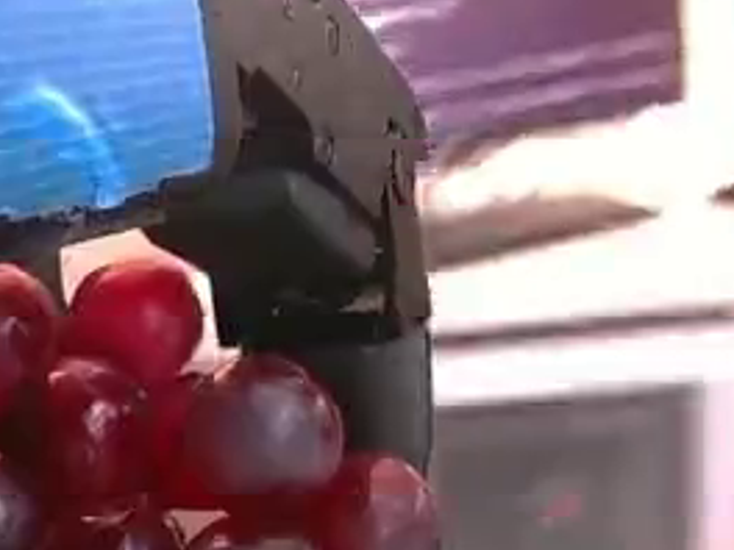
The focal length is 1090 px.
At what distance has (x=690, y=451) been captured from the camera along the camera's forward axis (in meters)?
1.184

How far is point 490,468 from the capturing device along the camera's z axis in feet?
4.145

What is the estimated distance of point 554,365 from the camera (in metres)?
1.268

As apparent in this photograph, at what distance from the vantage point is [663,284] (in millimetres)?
1357

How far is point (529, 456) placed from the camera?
1.247m

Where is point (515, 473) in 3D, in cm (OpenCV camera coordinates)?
(16.6, 22.7, 125.5)

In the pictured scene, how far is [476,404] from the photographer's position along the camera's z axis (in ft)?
4.127

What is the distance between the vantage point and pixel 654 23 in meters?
1.439

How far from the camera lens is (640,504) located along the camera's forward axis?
1.207m

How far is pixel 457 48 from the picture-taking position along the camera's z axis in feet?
4.669
